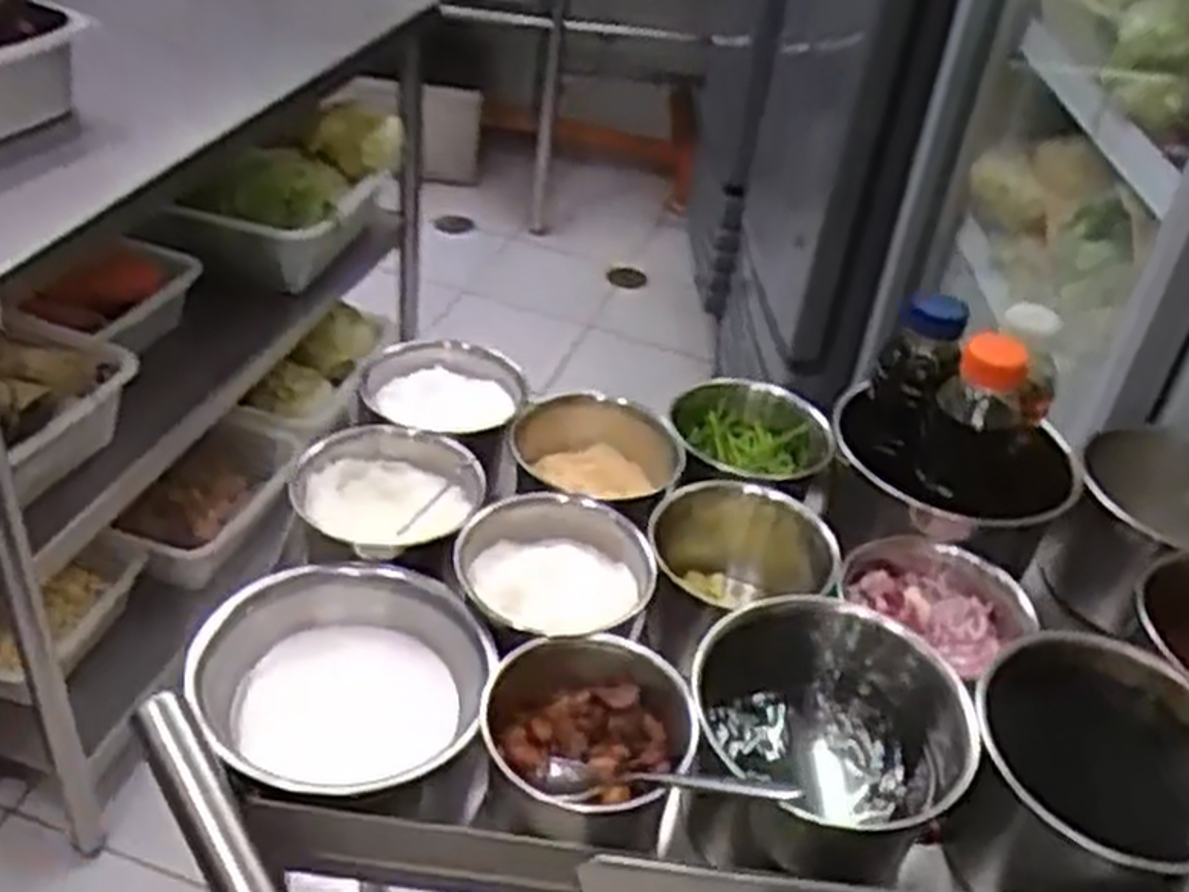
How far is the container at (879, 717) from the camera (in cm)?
68.3
